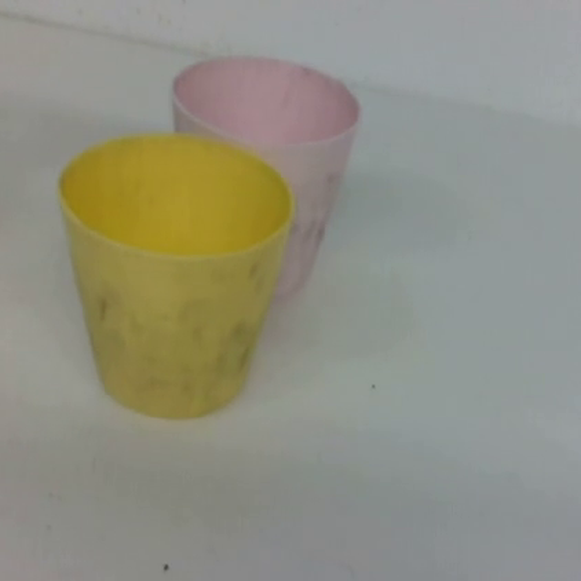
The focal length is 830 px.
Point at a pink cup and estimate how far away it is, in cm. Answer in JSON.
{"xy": [284, 109], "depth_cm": 36.8}
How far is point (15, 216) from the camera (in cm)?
39.2
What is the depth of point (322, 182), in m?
0.330
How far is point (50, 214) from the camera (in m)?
0.398
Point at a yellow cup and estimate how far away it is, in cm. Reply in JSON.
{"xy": [179, 218], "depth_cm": 31.5}
